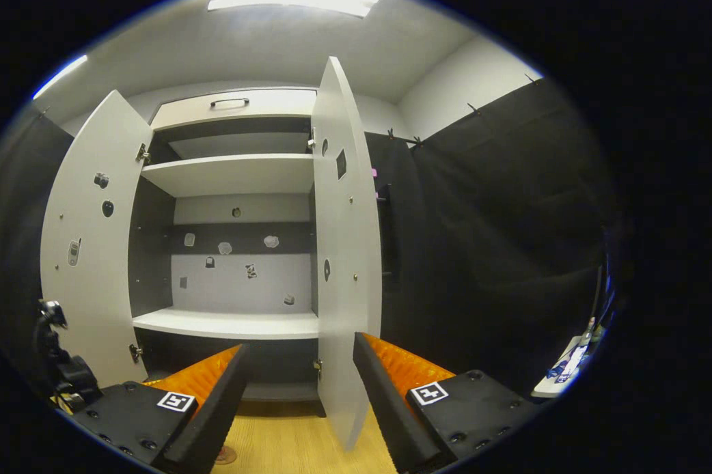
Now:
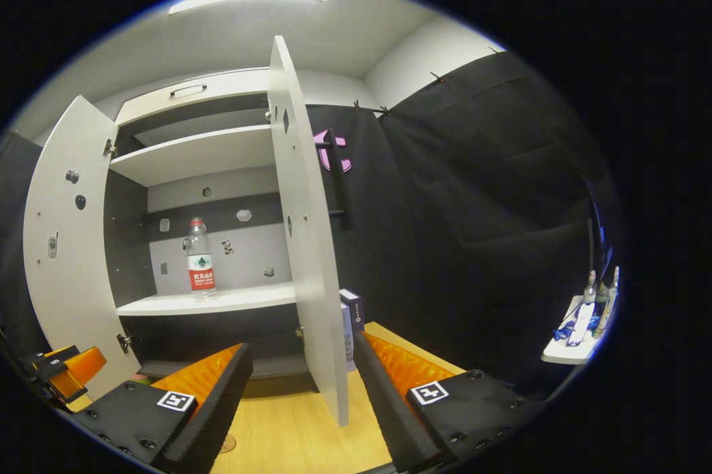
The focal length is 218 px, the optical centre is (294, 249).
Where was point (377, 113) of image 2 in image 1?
[410, 143]
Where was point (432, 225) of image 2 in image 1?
[452, 263]
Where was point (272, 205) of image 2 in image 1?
[301, 234]
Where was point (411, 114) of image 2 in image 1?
[444, 148]
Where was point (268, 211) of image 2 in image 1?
[296, 240]
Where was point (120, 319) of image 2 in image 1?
[134, 330]
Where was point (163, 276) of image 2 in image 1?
[181, 290]
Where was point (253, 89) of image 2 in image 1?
[296, 112]
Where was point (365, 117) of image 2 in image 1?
[398, 148]
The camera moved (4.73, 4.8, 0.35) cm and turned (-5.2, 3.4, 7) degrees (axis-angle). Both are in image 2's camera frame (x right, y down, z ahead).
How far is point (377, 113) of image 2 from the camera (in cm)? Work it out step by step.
Match in image 1: (410, 143)
Lens distortion: too large to triangulate
Estimated depth ≈ 119.8 cm
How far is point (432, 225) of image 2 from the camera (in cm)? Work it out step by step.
Match in image 1: (452, 263)
Lens distortion: too large to triangulate
Estimated depth ≈ 100.4 cm
